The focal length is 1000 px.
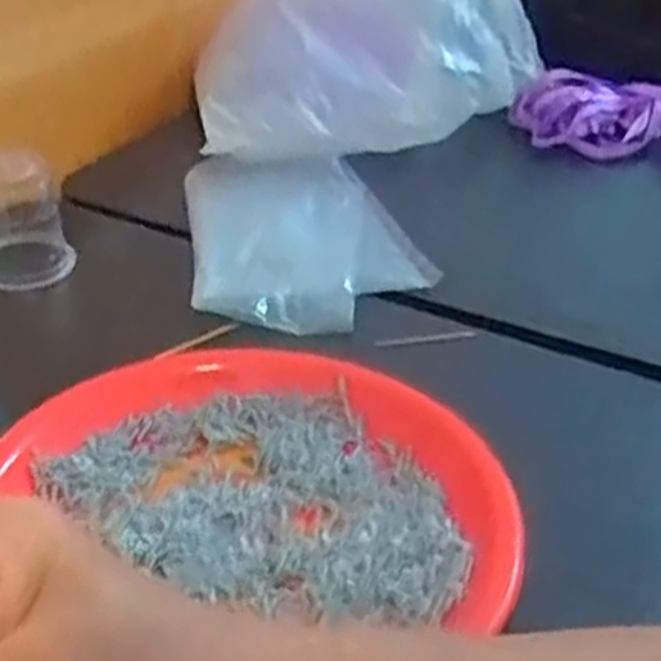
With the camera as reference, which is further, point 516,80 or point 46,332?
point 516,80

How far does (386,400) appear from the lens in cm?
49.4

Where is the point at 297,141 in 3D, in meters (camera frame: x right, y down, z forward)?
(-0.023, -0.132, 0.714)

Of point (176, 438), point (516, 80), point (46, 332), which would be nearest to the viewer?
point (176, 438)

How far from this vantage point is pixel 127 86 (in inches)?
35.20

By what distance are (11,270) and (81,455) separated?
20.1cm

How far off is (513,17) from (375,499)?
516mm

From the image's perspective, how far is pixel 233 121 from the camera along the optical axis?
0.716 m

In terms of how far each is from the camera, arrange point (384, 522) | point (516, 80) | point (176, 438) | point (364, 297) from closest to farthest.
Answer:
point (384, 522) < point (176, 438) < point (364, 297) < point (516, 80)

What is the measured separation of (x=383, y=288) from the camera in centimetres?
61.6

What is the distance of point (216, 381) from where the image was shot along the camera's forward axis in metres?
0.508

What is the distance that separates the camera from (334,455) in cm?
47.6

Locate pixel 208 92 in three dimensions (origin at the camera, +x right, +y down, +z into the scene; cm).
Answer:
(-8.8, -17.2, 73.8)

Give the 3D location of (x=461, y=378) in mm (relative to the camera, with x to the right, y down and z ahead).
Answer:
(74, 27, 567)

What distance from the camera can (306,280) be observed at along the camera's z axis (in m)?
0.614

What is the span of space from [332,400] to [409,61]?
0.358m

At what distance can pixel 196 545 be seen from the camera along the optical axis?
41.4 cm

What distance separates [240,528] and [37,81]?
61.3 centimetres

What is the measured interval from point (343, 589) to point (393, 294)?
0.836 feet

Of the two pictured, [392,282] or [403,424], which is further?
[392,282]

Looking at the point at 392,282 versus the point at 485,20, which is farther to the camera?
the point at 485,20

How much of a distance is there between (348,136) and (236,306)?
222mm

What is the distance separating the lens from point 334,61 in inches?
29.61
